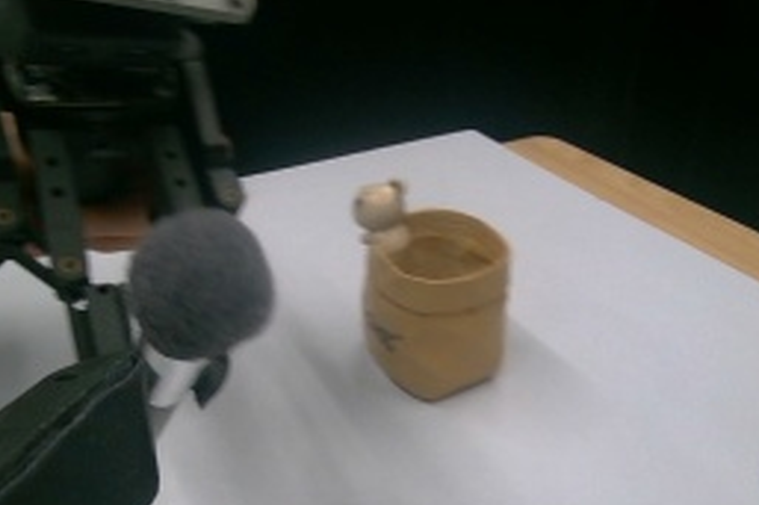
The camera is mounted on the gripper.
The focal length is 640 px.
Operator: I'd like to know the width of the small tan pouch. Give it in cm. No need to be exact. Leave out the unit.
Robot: 8
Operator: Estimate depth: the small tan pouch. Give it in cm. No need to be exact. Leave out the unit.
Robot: 31
